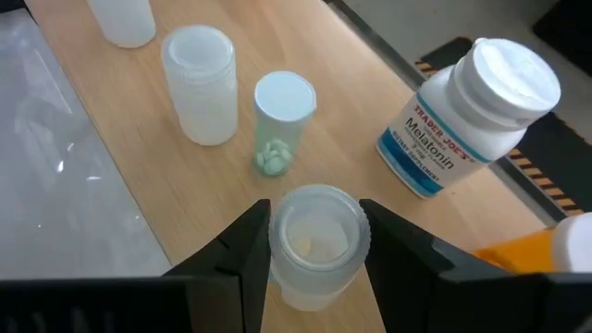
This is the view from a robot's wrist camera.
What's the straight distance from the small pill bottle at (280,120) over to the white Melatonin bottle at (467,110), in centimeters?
7.8
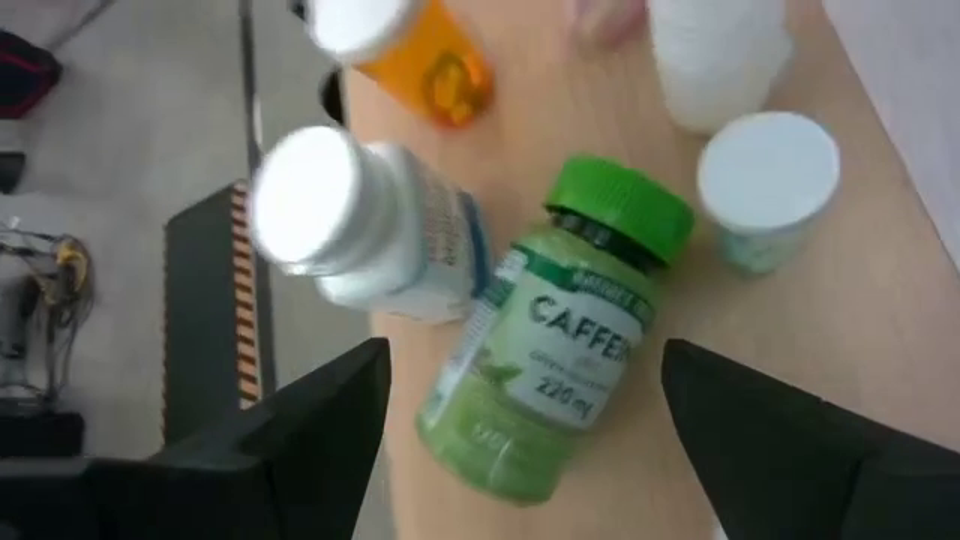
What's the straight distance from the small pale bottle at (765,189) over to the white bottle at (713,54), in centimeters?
4.7
